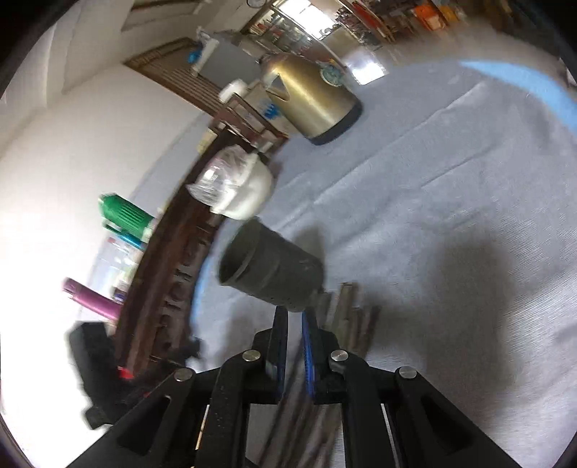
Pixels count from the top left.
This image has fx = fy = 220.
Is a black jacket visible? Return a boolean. false
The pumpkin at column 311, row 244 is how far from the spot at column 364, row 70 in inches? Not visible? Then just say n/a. n/a
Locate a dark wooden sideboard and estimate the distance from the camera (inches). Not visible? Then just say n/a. column 162, row 299, 21.3 inches
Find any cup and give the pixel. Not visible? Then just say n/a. column 274, row 274
